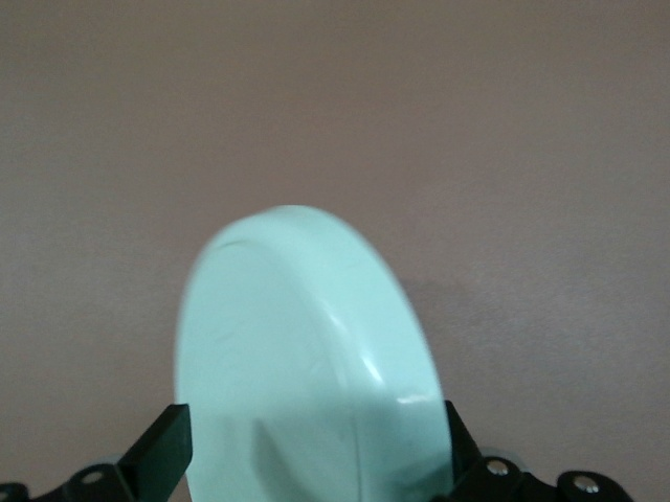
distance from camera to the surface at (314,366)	0.14m.
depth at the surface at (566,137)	0.25m.
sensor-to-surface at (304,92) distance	0.30m.
